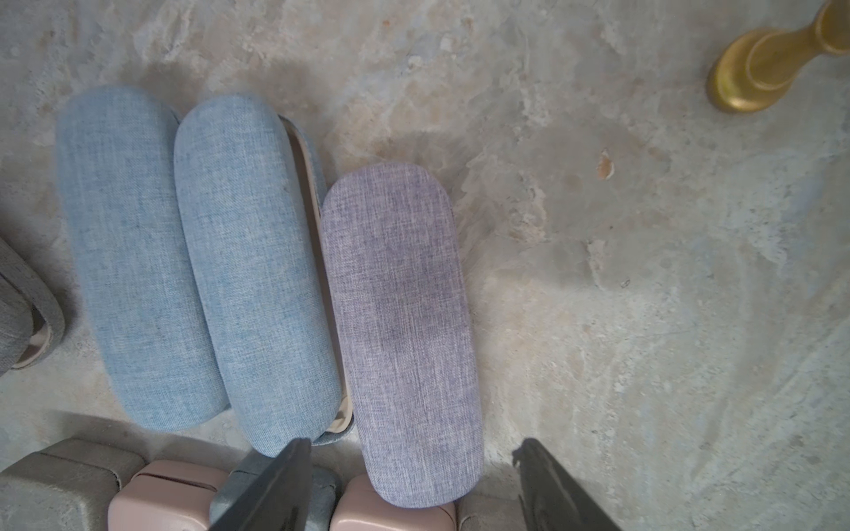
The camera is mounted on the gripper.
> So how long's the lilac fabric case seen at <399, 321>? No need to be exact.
16 cm
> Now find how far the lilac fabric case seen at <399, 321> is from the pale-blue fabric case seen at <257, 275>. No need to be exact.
7 cm
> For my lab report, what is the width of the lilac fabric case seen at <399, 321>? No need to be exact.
6 cm
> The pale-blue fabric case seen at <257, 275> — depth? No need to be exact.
13 cm
